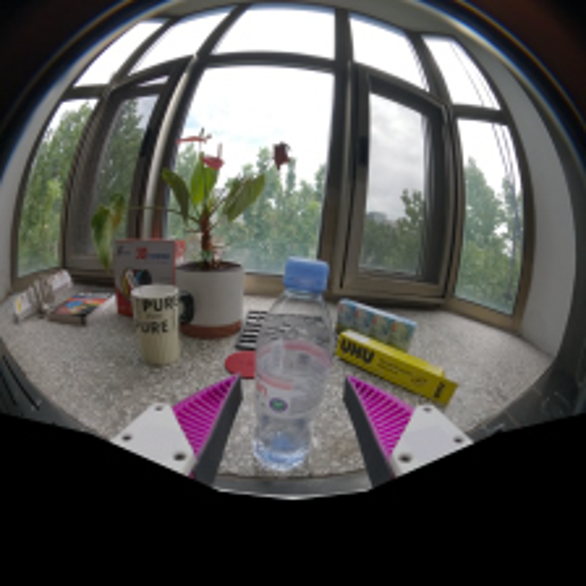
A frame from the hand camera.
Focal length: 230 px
depth from camera for the red flower at <207, 231>
I need it in m. 0.494
What's the z-distance of the yellow flat box at <398, 370> from the camera? I need it in m. 0.361
In the actual world, the red flower at <207, 231> is how far from the blue cap at <307, 273>? I need it in m. 0.419
dist the yellow flat box at <398, 370> to the spot at pixel <231, 351>? I need it in m. 0.322
Determine the distance from the spot at pixel <367, 255> to the spot at pixel <234, 448>. I need it in m. 0.856
Please tell me the depth of the blue cap at <307, 273> as seen from the camera. I need it in m. 0.153
For the log: distance between the spot at pixel <231, 147> and the spot at pixel <124, 336>? I need it in m. 0.759
